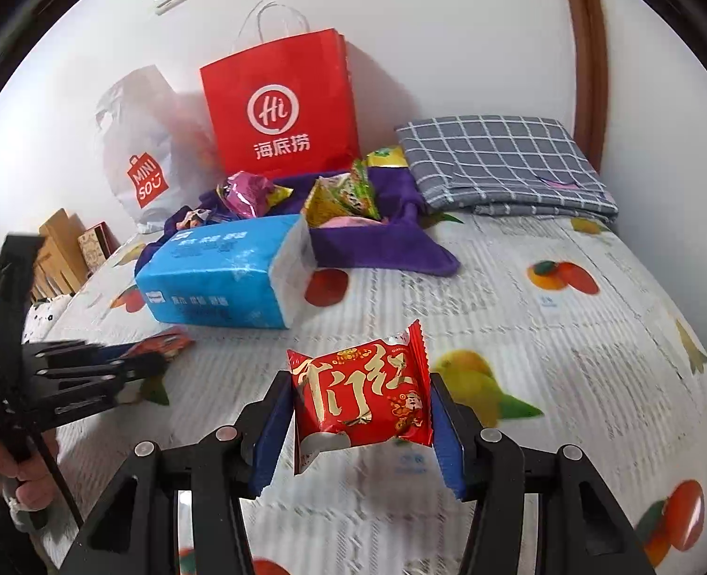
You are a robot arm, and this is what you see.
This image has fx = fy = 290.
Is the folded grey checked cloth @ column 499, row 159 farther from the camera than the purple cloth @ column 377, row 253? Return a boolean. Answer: True
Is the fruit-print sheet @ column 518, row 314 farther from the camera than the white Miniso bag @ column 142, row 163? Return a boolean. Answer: False
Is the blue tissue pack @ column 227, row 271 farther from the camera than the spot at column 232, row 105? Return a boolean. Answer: False
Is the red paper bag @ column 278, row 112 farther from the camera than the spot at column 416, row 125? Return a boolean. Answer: False
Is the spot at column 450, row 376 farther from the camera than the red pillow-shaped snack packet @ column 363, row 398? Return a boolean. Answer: True
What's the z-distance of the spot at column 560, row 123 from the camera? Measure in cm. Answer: About 39.1 centimeters
